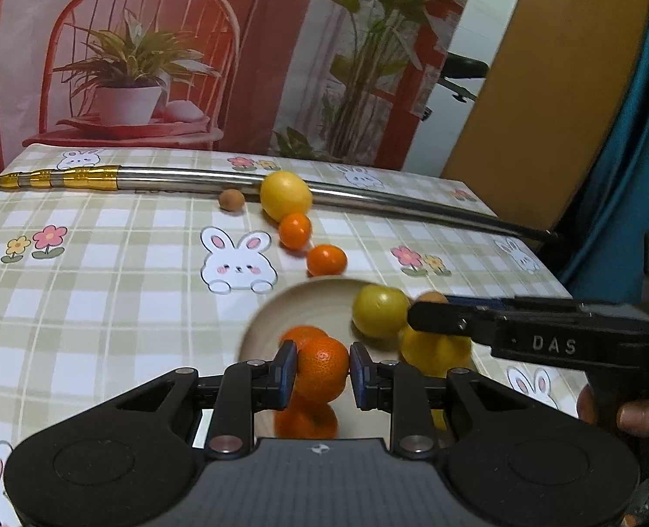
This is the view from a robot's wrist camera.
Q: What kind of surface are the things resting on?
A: They are on a table covered with a checked cloth printed with white bunnies and flowers.
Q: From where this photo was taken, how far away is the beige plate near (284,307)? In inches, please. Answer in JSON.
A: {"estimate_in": 9.5}
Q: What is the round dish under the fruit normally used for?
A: It is normally used for holding or serving food.
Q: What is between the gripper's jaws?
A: An orange citrus fruit
